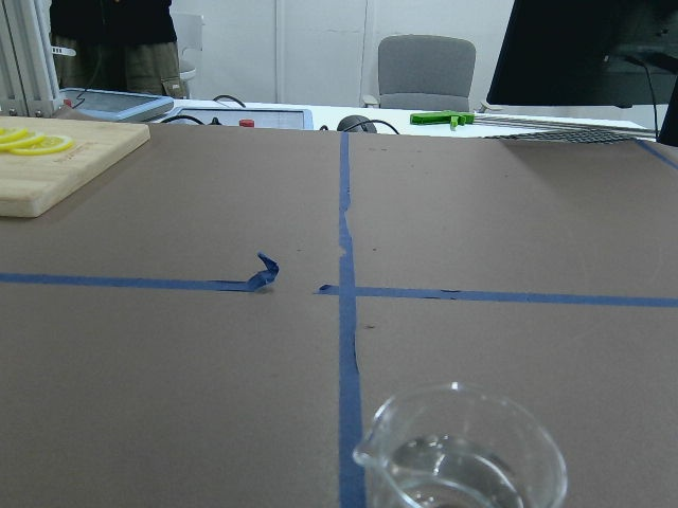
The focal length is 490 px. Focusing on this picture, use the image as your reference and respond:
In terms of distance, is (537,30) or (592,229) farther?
(537,30)

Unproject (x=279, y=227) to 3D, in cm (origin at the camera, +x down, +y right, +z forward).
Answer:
(-2.0, -4.8, 38.8)

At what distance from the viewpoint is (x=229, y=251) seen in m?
0.348

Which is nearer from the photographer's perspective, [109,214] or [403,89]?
[109,214]

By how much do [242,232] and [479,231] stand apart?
0.191m

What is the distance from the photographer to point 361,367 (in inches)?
9.73

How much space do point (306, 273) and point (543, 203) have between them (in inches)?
10.39

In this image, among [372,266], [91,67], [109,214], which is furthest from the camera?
[91,67]

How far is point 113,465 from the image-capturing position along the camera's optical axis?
0.621 feet

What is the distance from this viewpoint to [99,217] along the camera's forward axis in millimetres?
386

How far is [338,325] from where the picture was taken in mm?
277

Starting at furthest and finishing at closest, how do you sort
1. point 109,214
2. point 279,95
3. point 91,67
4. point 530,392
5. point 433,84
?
point 279,95 > point 433,84 > point 91,67 > point 109,214 > point 530,392

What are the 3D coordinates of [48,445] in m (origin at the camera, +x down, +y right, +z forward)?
(0.077, -0.117, 0.195)

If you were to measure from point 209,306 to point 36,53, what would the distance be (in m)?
0.494

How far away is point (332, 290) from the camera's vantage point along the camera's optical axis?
0.310m

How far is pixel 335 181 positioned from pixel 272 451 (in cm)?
33.0

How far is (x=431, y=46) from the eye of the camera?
2.172 m

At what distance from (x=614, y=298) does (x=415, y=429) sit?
0.186m

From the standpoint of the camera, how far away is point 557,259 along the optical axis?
36.2cm

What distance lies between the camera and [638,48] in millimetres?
723

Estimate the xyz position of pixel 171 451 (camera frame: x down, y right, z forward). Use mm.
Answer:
(80, -68, 197)

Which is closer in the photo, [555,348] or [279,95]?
[555,348]

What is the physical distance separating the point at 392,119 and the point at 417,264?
0.935 metres
